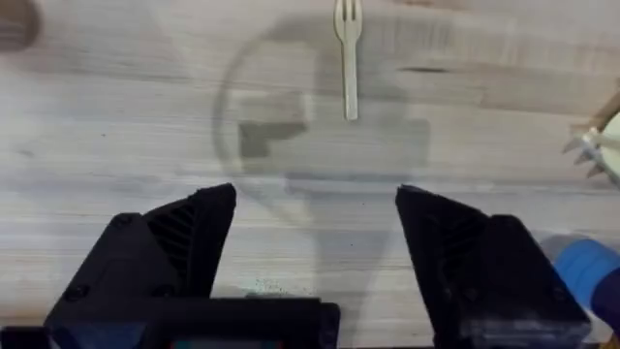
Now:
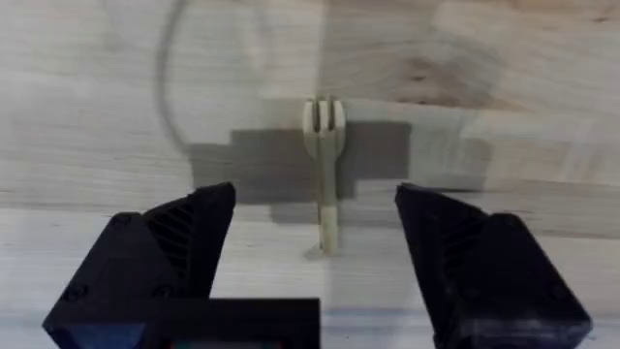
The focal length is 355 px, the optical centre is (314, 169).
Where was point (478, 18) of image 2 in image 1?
out of view
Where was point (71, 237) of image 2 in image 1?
[168, 104]
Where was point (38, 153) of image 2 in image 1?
[158, 34]
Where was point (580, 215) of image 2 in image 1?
[520, 92]
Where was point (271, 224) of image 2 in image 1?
[311, 95]
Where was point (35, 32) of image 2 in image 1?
out of view
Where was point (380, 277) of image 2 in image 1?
[387, 144]
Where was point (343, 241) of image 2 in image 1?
[360, 111]
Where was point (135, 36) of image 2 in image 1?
out of view
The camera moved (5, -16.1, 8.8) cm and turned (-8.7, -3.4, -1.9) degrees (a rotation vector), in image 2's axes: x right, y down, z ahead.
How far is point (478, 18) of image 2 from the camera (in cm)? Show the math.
In image 1: out of view, so can't triangulate
Depth: about 19.1 cm
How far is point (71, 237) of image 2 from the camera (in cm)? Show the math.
In image 1: (168, 104)
Lens distortion: small
Without the rotation = (168, 104) rotated by (8.7, 3.4, 1.9) degrees = (190, 44)
Parallax in y = 44 - 237 = -193 px
Pixels from centre = 44 - 169 = -125 px
Depth = (focal length * move down - pixels from centre * move ahead) / parallax = (355 * (-16.1) - (-125) * 8.8) / (-193) = (-5715.5 - (-1100)) / (-193) = -4615.5 / (-193) = 23.9 cm
